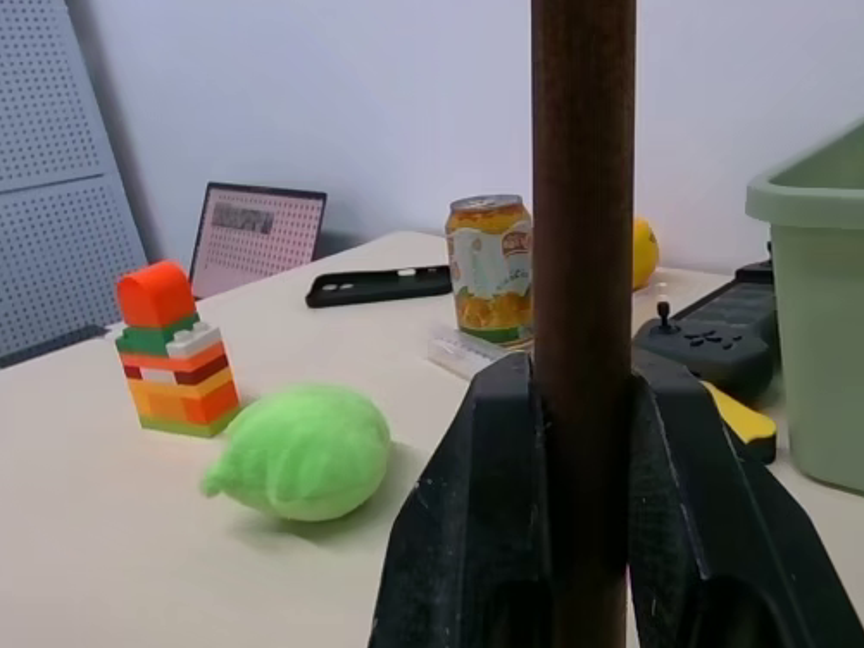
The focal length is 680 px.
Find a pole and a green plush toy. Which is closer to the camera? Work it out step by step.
Pole: at (583, 242), depth ≈ 7.8 cm
Green plush toy: at (294, 450), depth ≈ 31.8 cm
Comparison: 7.8 < 31.8
Answer: pole
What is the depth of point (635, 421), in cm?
8.2
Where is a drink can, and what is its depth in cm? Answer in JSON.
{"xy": [488, 266], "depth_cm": 49.5}
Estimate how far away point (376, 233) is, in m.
0.982
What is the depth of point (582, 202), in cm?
7.7
